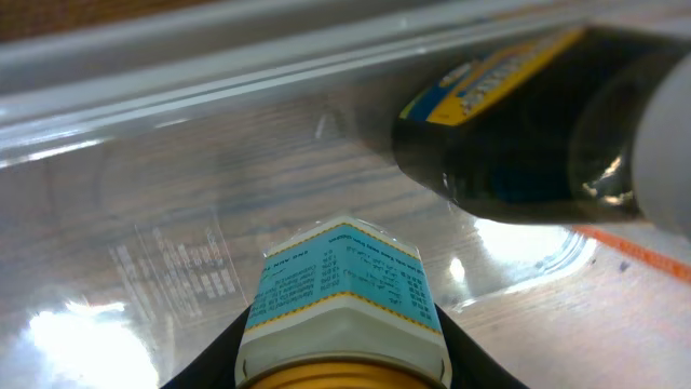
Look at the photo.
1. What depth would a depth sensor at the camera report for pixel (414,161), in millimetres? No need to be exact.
about 112mm
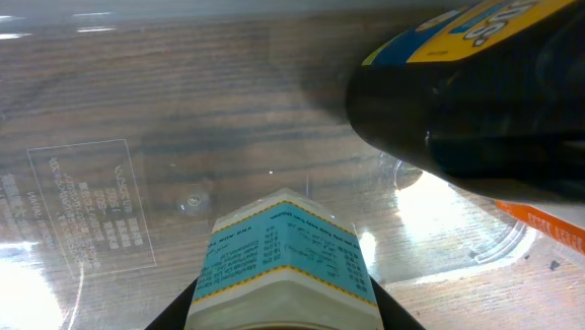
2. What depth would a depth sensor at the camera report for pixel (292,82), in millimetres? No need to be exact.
about 112mm
